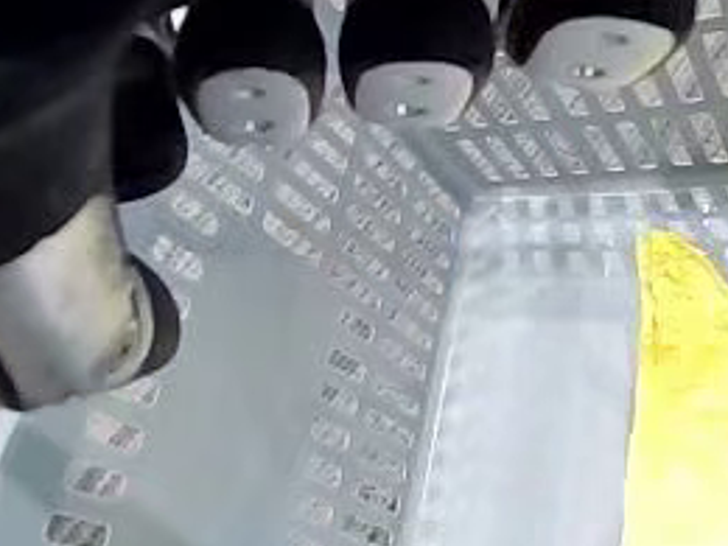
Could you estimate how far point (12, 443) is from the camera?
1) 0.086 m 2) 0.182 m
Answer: 2) 0.182 m
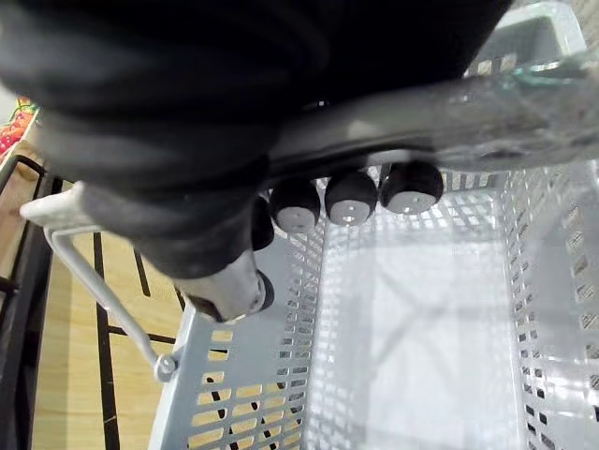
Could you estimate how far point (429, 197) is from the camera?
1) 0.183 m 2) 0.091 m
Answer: 2) 0.091 m
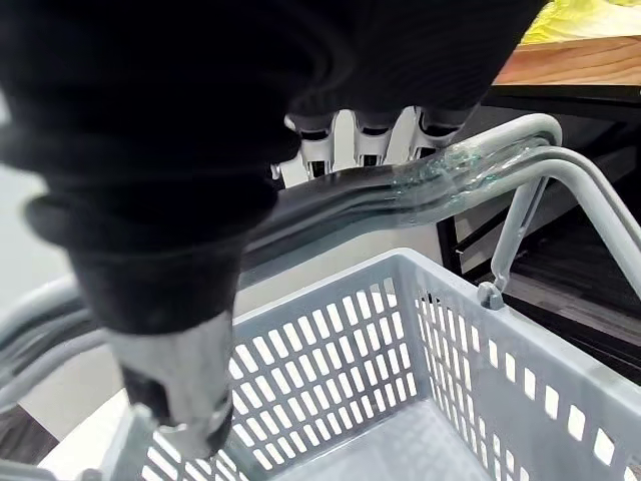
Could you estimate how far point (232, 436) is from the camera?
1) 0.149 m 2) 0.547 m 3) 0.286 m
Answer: 3) 0.286 m
